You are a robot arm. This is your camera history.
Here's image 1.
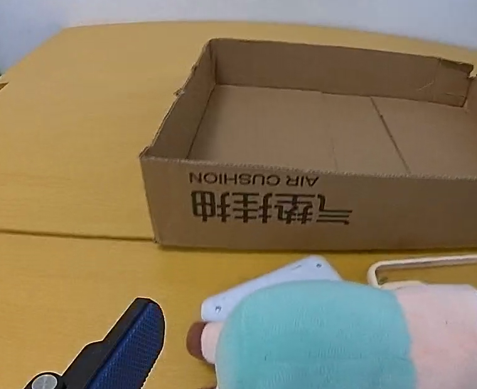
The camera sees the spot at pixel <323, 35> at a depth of 88.0 cm.
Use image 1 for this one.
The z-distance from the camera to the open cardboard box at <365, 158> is 44.2 cm.
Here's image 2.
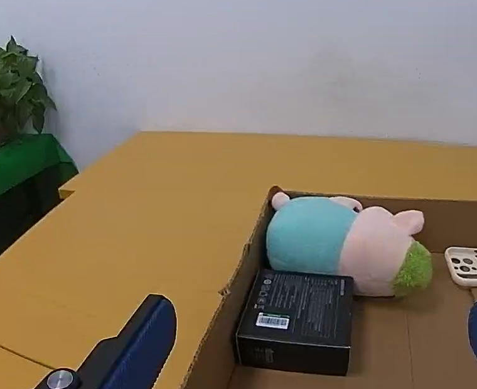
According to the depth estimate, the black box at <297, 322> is 32.8 cm from the camera.
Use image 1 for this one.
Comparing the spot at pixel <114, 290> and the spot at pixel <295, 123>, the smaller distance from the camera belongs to the spot at pixel <114, 290>.
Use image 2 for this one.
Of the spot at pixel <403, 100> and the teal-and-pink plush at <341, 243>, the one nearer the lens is the teal-and-pink plush at <341, 243>.
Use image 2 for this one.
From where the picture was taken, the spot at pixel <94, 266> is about 51.2 cm away.
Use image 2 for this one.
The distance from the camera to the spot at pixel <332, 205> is 41.3 cm.
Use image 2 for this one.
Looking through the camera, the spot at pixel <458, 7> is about 74.4 cm away.
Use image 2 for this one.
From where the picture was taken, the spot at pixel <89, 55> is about 103.8 cm away.
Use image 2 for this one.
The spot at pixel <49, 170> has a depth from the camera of 120.9 cm.
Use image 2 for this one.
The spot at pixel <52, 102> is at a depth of 112.2 cm.
